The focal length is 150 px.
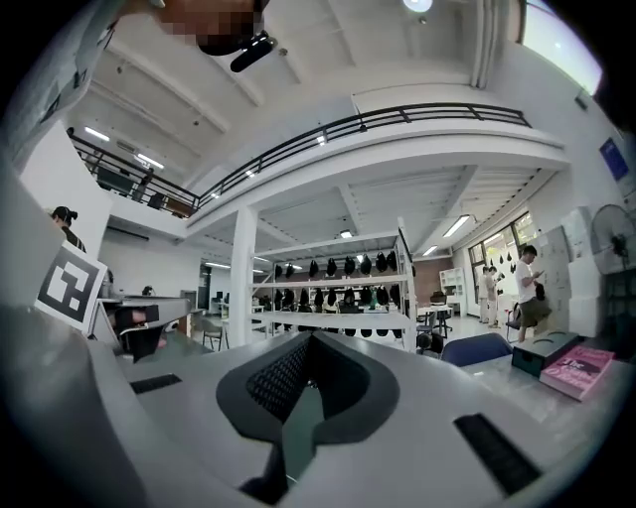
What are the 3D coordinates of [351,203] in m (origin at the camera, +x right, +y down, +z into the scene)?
(0.656, -0.926, 2.401)

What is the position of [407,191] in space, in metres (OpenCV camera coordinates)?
(1.662, -1.164, 2.227)

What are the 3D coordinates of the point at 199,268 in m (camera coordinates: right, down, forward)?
(-3.943, 0.336, 4.518)

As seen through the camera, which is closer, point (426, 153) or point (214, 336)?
point (426, 153)

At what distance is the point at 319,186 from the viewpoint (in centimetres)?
182.9

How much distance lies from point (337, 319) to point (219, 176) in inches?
277.76

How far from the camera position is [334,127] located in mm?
2090

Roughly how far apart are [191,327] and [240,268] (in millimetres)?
3483

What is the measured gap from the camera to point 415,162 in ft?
4.368

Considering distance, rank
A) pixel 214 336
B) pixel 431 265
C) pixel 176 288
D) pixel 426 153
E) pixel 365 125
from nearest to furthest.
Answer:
pixel 426 153
pixel 365 125
pixel 214 336
pixel 176 288
pixel 431 265

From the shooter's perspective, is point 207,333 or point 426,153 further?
point 207,333

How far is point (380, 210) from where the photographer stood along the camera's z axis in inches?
113.76

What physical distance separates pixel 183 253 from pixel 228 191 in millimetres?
3340

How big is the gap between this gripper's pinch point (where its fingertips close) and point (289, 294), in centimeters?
240.1

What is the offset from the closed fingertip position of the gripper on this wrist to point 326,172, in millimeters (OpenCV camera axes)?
(178, -1104, 1558)

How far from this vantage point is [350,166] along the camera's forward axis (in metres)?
1.548

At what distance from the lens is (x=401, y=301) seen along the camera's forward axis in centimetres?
163.8

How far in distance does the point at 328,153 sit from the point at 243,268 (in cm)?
192.6

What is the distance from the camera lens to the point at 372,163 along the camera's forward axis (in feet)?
4.738

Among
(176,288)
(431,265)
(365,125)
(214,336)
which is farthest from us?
(431,265)

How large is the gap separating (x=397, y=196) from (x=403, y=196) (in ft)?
0.402

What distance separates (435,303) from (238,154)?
8321 millimetres

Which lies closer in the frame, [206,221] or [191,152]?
[206,221]

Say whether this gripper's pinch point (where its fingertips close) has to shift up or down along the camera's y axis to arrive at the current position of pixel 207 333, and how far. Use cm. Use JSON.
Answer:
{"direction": "down", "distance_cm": 150.5}

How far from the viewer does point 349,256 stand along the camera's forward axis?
6.949 ft

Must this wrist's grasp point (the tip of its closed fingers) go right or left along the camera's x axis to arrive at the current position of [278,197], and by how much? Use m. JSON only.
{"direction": "left", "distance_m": 0.479}

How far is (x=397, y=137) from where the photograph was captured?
1.302m
